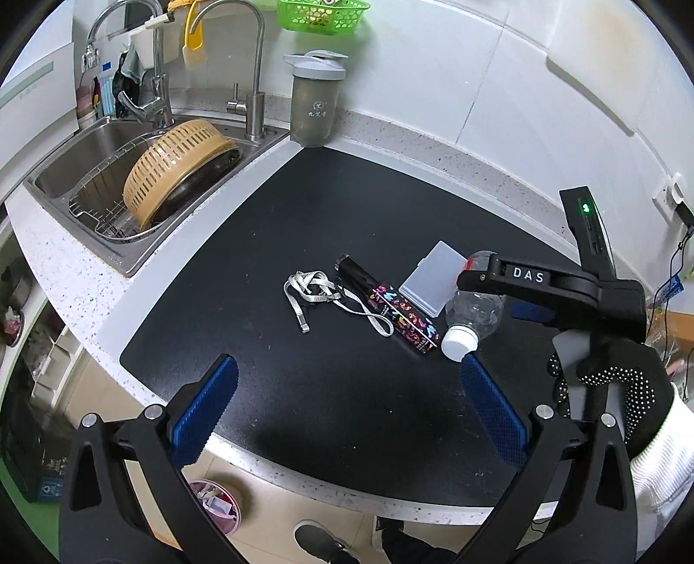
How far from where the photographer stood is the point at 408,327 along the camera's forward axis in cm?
23.5

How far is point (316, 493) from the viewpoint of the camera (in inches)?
6.01

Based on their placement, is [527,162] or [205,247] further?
[527,162]

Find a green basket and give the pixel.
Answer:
(322, 14)

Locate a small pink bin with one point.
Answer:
[217, 505]

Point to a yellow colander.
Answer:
(173, 173)

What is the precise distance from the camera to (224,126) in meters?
0.46

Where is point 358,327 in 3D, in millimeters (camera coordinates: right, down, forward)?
(11, 43, 244)

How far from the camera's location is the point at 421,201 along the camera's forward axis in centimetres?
39.1

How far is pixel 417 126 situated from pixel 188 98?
581 millimetres

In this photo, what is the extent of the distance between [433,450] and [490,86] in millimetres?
531

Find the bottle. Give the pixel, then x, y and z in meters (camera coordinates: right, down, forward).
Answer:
[476,310], at (0.121, 0.027, 0.225)

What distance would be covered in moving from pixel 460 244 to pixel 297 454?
0.32 meters

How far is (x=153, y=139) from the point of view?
421 millimetres

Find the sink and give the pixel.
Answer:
[86,173]

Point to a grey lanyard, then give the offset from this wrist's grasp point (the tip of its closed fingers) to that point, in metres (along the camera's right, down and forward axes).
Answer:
(312, 290), offset (-0.032, -0.025, 0.127)

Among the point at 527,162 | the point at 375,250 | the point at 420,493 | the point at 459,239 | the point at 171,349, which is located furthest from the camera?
the point at 527,162

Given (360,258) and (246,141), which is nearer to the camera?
(360,258)

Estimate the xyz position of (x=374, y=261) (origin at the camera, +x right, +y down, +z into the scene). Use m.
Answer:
(0.031, -0.021, 0.296)

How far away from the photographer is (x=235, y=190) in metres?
0.33

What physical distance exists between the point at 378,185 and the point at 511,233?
0.828 feet

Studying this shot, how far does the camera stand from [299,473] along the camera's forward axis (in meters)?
0.16

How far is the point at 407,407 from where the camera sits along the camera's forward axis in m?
0.21
